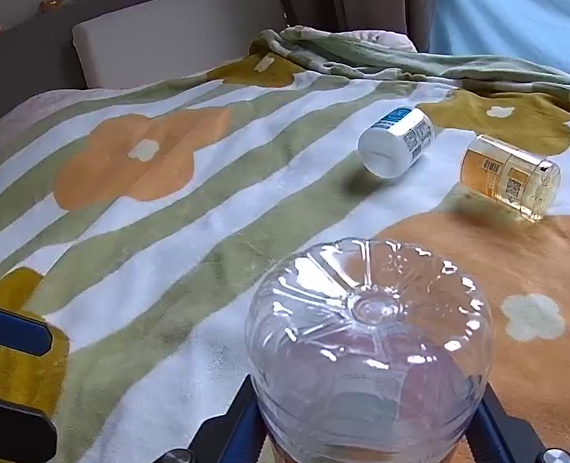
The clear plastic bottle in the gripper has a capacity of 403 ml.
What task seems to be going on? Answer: Gripping a clear plastic bottle
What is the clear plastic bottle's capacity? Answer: 403 ml
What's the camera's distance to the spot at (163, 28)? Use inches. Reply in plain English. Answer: The spot at (163, 28) has a depth from the camera of 35.5 inches.
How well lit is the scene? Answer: It is fairly well lit, with bright reflections on the clear plastic.
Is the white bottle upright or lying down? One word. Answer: Lying
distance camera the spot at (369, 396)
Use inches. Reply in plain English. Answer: The distance between the camera and the spot at (369, 396) comes out to 2.6 inches.
